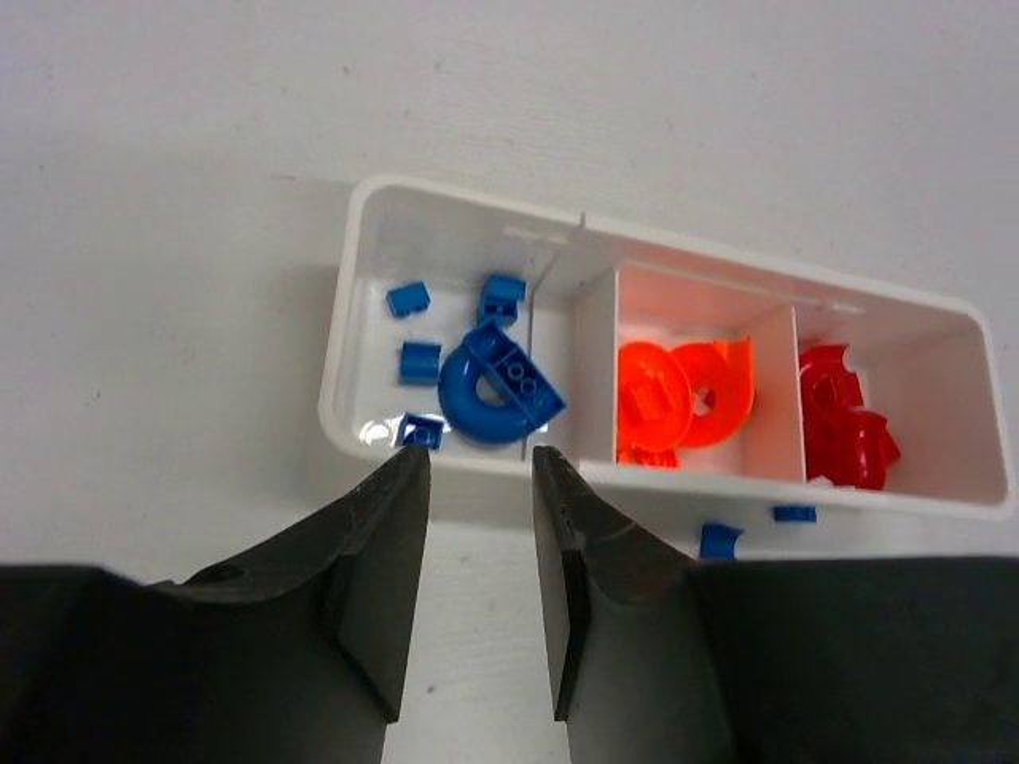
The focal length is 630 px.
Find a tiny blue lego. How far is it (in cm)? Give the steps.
Location: (408, 298)
Edge pixels: (389, 306), (427, 293)
Size in the image = sqrt((427 - 389)^2 + (306 - 293)^2) = 40 px
Actual size ≈ 1.7 cm
Distance from the camera = focal length * actual size / size in the image = 630 * 1.7 / 40 = 26.8 cm
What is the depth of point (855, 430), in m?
0.263
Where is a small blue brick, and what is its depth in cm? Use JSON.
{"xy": [720, 537], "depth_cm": 27.8}
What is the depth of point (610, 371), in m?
0.242
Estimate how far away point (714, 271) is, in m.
0.253
